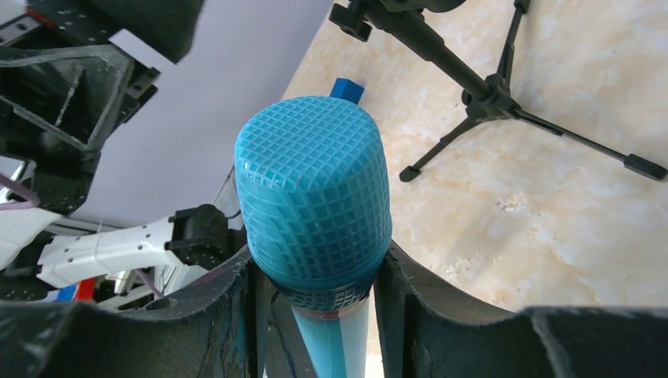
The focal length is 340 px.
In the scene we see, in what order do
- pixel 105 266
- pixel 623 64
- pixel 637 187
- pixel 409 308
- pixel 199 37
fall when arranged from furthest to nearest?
pixel 199 37
pixel 105 266
pixel 623 64
pixel 637 187
pixel 409 308

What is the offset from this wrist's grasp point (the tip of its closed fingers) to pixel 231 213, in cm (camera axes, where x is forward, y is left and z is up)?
(59.7, 22.0, -2.8)

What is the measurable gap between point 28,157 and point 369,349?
1.273 ft

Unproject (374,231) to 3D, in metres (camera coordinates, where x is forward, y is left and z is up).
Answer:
(0.093, -0.011, -0.011)

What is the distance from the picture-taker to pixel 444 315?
6.2cm

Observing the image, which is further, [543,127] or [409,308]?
[543,127]

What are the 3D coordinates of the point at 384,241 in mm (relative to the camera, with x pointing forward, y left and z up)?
(103, -15, -15)

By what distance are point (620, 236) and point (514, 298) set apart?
0.273ft

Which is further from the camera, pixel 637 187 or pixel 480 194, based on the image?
pixel 480 194

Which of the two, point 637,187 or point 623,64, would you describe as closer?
point 637,187

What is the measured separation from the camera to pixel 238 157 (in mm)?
82

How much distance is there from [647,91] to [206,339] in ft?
1.019

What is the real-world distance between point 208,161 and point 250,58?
0.254 meters

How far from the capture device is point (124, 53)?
19.4 cm

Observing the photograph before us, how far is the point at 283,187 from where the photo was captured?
0.075m

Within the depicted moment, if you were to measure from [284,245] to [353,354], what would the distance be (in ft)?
0.297

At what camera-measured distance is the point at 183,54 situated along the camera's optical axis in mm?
297

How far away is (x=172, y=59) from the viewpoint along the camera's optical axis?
0.299 metres

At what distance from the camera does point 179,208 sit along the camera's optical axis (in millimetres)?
825

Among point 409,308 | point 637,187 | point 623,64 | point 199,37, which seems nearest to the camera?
point 409,308

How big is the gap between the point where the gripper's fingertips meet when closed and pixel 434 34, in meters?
0.166

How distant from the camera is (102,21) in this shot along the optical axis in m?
0.276

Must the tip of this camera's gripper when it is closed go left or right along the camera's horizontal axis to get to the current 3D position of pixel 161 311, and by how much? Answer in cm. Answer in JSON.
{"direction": "left", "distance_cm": 2.9}

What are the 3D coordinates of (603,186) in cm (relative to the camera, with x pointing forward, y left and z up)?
(23.9, -19.0, 0.4)

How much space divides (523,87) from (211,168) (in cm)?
68.0

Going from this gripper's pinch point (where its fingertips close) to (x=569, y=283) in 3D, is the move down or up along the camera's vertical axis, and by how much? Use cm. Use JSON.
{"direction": "down", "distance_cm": 4.4}

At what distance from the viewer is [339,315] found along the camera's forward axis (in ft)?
0.378
